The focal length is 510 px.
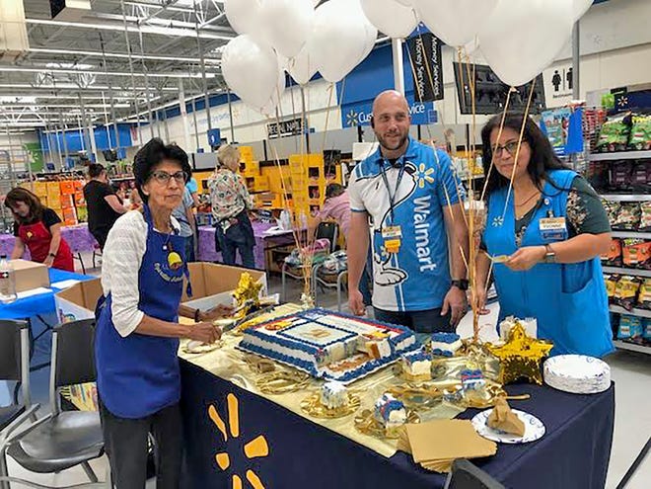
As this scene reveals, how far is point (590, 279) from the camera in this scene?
5.61ft

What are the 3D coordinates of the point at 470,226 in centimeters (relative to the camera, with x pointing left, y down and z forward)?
(-46, -6, 163)

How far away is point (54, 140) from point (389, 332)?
26.2m

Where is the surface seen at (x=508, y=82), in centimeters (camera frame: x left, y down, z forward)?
(-67, -59, 188)

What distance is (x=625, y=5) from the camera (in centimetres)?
734

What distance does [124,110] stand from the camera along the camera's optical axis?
74.0ft

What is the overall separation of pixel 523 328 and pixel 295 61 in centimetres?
189

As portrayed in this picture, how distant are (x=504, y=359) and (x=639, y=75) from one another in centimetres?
784

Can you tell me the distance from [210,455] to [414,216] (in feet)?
3.89

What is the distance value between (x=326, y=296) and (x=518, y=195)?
163 inches

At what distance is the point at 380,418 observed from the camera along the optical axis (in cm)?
123

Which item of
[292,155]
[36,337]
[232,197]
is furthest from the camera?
[292,155]

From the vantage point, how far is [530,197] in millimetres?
1739

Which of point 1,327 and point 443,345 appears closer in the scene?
point 443,345

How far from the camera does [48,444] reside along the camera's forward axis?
6.79ft

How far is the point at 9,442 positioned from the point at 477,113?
3666 mm

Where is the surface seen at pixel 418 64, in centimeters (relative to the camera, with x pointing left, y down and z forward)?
(-93, -179, 512)

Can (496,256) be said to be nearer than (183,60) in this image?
Yes

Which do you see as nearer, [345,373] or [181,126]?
[345,373]

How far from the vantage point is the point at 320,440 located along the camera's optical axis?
4.25ft

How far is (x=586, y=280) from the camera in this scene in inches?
67.1

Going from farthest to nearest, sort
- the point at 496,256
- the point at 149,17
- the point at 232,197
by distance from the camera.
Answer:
the point at 149,17, the point at 232,197, the point at 496,256

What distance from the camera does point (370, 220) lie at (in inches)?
90.8
